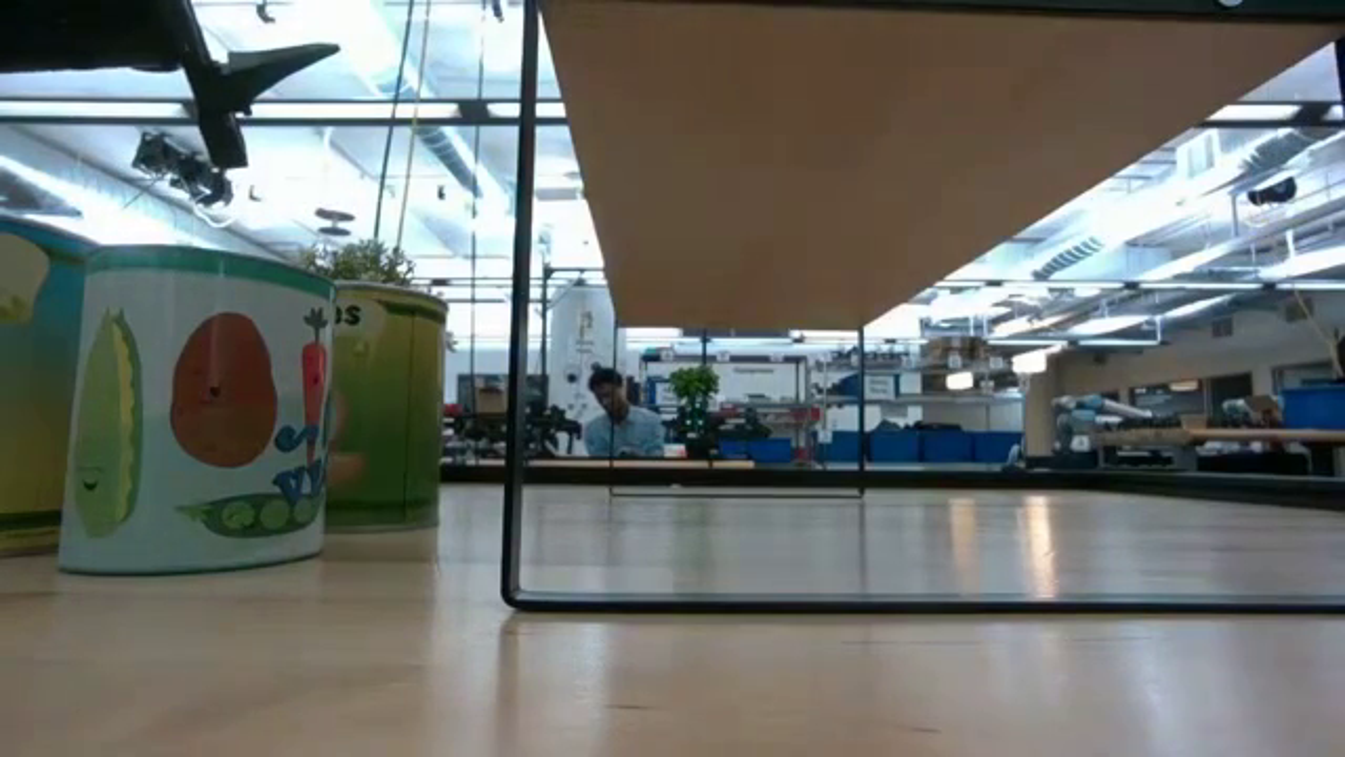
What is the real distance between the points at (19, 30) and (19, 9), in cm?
1.1
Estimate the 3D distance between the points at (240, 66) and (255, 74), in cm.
1.0
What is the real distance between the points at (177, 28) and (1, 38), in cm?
11.2
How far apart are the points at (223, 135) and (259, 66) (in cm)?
5.1
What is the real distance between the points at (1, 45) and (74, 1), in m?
0.05
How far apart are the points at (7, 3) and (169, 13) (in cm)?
7.5
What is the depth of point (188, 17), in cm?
42.9
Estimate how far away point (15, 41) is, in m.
0.38
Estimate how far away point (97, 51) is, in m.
0.40
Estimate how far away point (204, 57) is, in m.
0.44
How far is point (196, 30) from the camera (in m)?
0.43
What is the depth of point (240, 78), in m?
0.44
